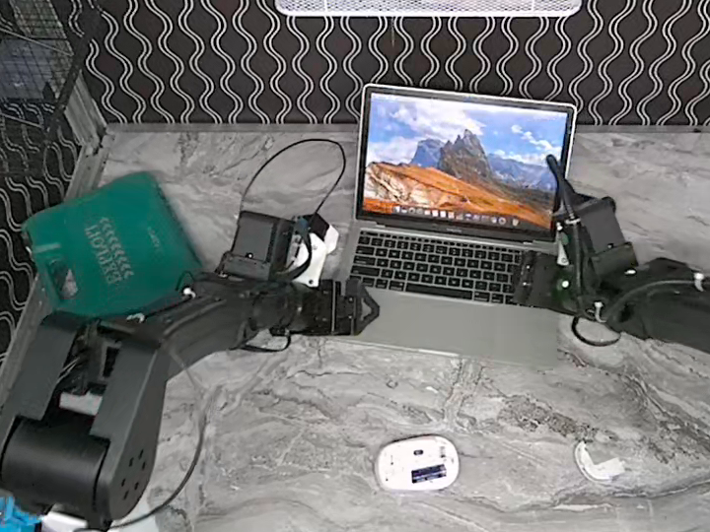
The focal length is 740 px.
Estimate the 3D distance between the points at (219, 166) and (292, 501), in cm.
54.8
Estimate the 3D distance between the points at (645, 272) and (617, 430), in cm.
29.0
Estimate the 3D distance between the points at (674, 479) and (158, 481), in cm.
61.1
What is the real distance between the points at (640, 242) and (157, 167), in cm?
76.7
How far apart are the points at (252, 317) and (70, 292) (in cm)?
41.0
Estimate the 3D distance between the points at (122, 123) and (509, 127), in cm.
67.0
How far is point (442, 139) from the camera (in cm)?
105.0
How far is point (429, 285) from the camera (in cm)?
102.4
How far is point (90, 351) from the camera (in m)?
0.54
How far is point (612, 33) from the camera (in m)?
1.13
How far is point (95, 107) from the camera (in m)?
1.23
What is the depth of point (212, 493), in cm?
86.1
